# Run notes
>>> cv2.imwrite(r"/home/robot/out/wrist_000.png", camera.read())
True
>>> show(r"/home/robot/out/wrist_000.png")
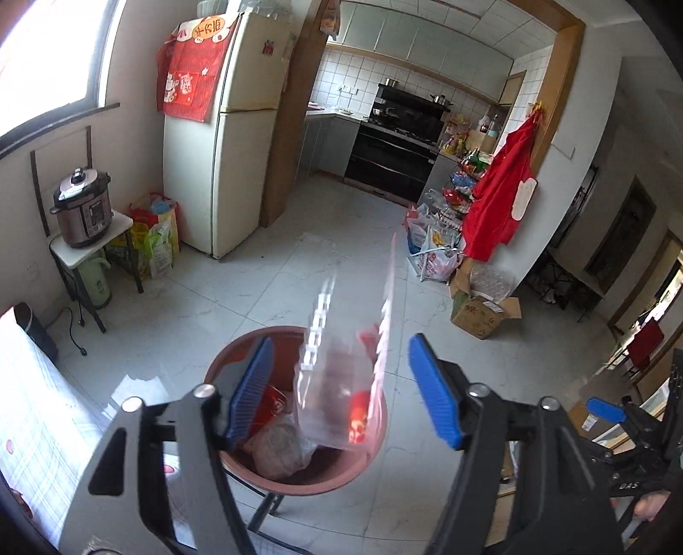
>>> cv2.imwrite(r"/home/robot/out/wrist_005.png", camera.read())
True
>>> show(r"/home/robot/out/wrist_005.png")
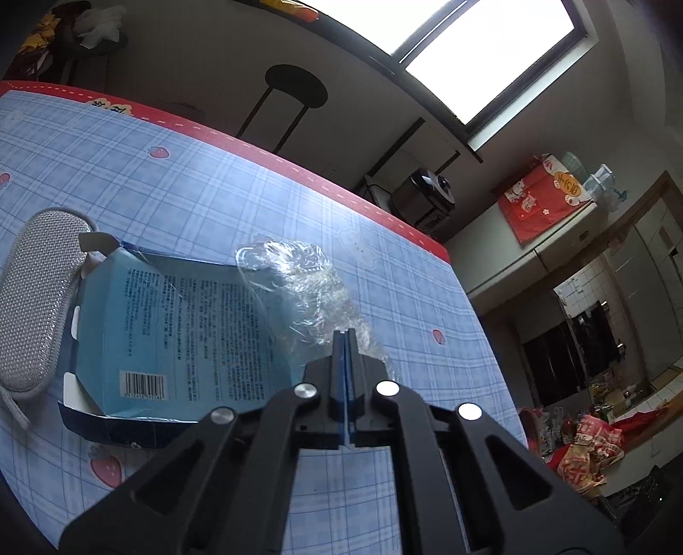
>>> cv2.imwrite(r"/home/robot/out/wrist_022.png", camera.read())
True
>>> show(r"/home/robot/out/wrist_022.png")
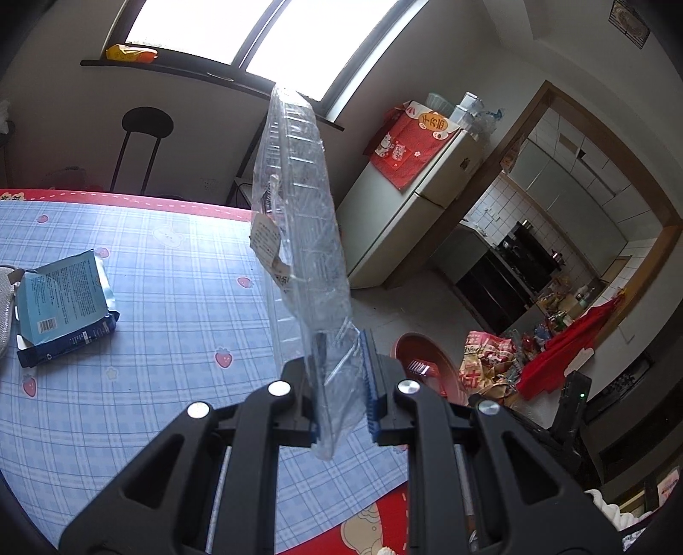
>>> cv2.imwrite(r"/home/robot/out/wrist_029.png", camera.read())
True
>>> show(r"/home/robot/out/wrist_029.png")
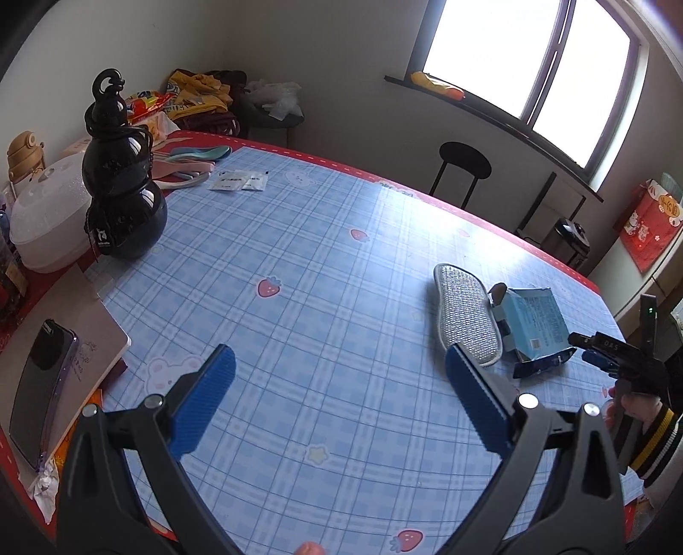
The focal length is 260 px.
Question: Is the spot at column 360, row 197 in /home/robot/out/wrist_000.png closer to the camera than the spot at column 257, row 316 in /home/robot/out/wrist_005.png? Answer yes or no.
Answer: no

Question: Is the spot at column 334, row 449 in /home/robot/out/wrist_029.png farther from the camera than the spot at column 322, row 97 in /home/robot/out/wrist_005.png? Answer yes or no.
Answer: no

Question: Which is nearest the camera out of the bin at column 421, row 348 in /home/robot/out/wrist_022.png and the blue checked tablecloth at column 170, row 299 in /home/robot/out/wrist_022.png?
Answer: blue checked tablecloth

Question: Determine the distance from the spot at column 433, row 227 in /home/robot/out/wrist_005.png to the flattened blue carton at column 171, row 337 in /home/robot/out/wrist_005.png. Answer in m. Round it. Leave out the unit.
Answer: 1.2

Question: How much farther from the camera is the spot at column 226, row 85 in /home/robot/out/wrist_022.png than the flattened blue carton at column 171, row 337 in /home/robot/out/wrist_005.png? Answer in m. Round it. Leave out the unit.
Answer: 0.8

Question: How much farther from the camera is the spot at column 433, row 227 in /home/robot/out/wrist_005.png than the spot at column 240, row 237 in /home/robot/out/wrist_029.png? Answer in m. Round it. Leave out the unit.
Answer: 0.9

